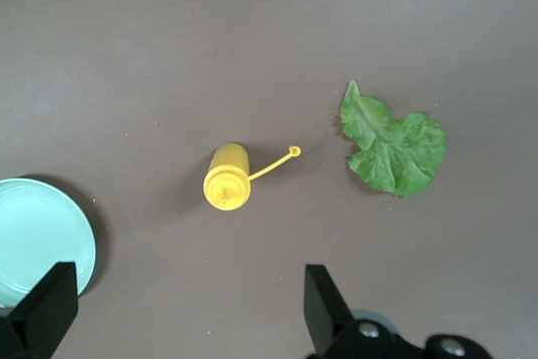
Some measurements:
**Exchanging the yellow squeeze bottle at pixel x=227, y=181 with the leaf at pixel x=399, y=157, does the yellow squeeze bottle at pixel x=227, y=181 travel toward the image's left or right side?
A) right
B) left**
A

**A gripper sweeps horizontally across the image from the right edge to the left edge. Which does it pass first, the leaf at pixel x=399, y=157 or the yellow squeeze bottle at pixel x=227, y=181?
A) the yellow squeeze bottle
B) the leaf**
B

